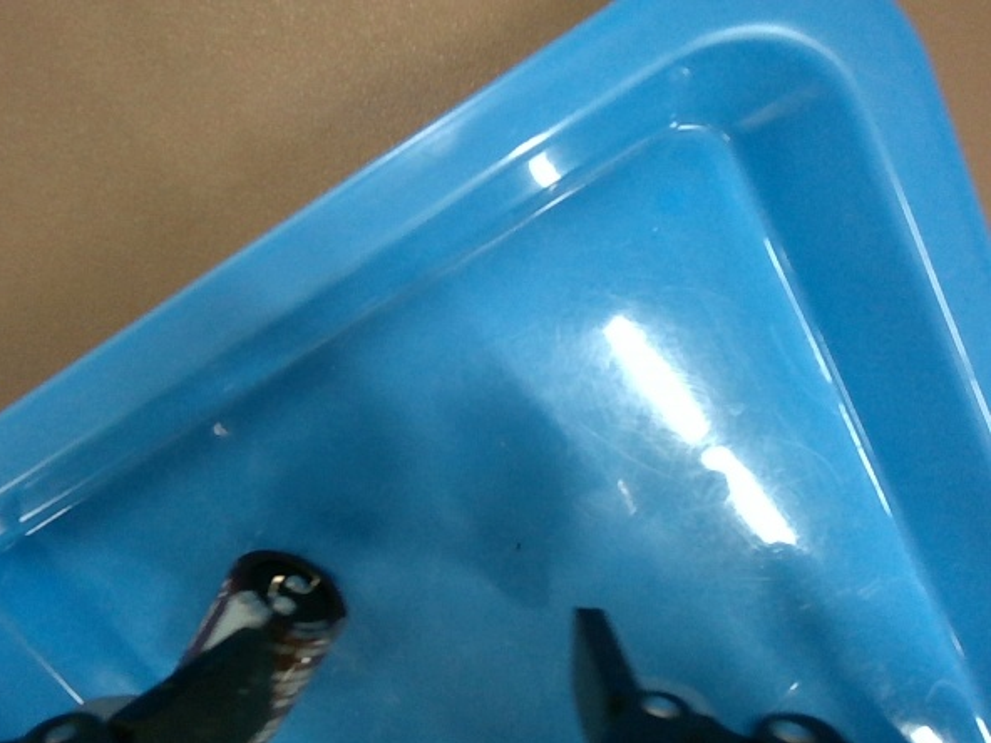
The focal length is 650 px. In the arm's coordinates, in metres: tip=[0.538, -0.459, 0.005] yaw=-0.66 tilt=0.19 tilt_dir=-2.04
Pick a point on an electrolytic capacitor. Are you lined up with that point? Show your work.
Electrolytic capacitor: pixel (282, 646)
Spot straight below the gripper: (420, 630)
Gap right in the image ≈ -0.031 m
Gap up in the image ≈ 0.011 m (measured parallel to the ground, though from here the point appears below the landing spot)
Image right, in the arm's axes = (cos(yaw), sin(yaw)) = (cos(-0.66), sin(-0.66)) = (0.790, -0.613)
Image up, in the arm's axes = (-sin(yaw), cos(yaw)) = (0.613, 0.790)
Move = gap right × image right + gap up × image up = -0.031 × (0.790, -0.613) + 0.011 × (0.613, 0.790) = (-0.018, 0.028) m
Goal = tip + move = (0.538, -0.459) + (-0.018, 0.028) = (0.520, -0.431) m
Length of the move = √((-0.018)² + 0.028²) = 0.033 m
Lined up (within 0.02 m)? 0.033 ≥ 0.02, so no
